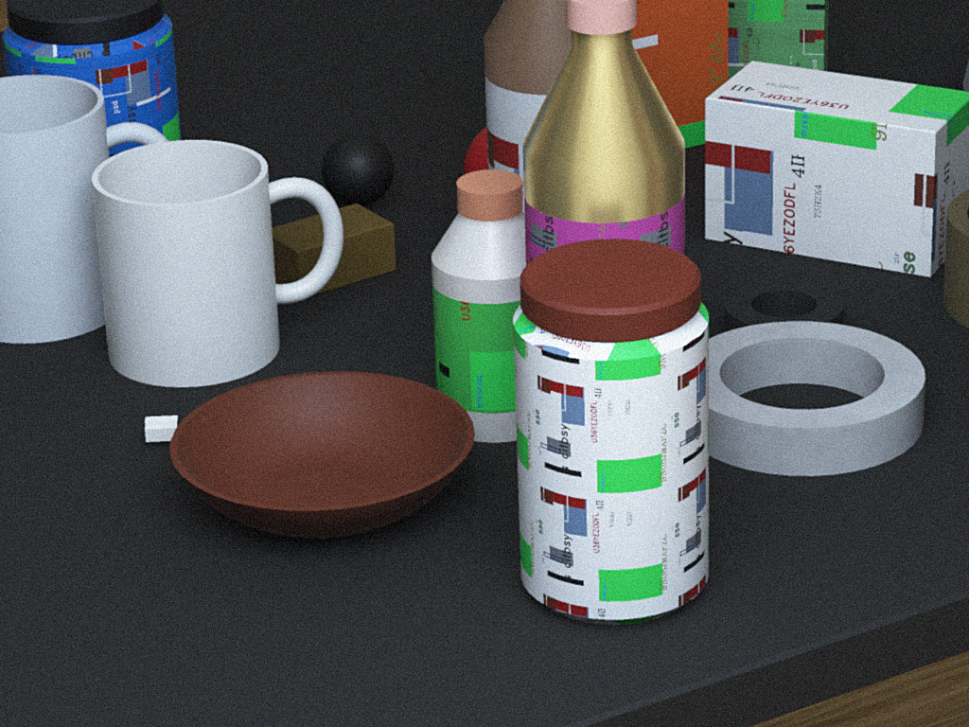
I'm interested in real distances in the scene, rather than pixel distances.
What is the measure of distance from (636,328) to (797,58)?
0.62 metres

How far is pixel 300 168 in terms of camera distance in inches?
66.72

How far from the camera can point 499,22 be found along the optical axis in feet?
4.86

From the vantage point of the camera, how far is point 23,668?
3.980 feet

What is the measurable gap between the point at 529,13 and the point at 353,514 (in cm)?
32.1

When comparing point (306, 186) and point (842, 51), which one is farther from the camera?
point (842, 51)

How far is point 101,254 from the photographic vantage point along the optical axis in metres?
1.44

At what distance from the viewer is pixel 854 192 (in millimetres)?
1531

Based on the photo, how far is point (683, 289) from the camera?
118.1 centimetres

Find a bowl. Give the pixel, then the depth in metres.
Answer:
(323, 452), 1.365 metres

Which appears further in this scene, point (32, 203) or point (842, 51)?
point (842, 51)

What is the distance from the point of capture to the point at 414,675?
1199 millimetres

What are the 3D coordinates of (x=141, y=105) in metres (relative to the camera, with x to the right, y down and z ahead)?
(-0.180, -0.135, 1.570)

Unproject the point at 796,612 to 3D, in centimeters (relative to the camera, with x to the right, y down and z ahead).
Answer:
(12.9, 10.3, 123.4)

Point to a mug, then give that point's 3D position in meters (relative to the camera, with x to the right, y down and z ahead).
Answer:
(52, 204), at (-0.212, -0.078, 1.467)

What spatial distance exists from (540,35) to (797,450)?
263 millimetres

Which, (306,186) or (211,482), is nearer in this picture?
(211,482)

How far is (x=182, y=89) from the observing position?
1816 mm

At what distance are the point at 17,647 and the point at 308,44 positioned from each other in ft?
2.40
